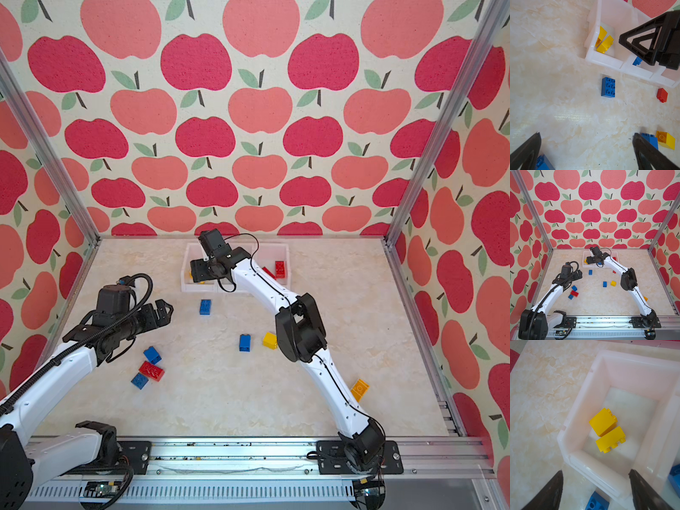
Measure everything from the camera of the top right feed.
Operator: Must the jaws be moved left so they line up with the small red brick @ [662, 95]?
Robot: nope
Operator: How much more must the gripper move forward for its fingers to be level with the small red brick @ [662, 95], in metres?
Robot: 0.227
